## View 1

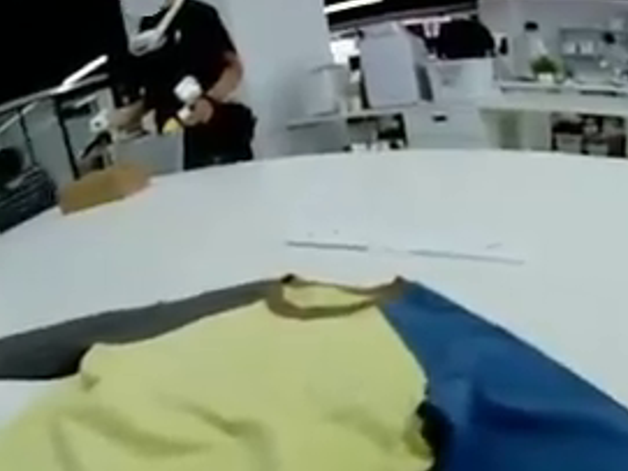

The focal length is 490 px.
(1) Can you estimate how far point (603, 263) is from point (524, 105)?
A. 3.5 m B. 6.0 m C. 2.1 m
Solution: C.
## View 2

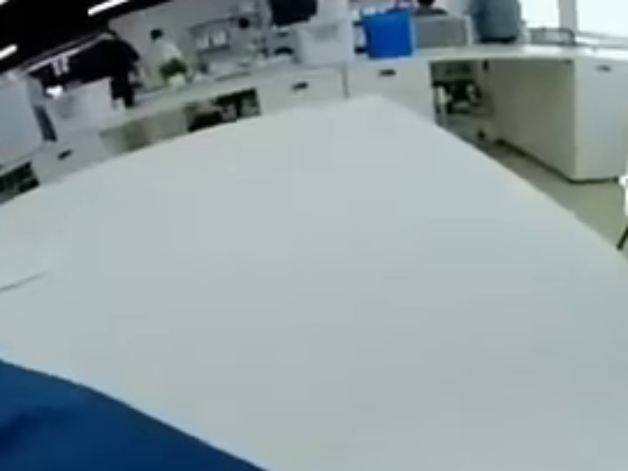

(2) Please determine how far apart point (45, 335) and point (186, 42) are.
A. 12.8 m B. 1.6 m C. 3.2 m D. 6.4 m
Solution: D.
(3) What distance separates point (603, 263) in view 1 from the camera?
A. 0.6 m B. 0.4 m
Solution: B.
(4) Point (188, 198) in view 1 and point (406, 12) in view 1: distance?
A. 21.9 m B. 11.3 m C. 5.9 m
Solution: C.
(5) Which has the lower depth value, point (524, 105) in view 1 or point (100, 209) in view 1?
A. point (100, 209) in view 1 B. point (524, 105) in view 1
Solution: A.
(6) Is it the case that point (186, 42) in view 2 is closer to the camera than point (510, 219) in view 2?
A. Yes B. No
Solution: B.
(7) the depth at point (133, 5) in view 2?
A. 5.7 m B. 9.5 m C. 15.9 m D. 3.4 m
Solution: A.
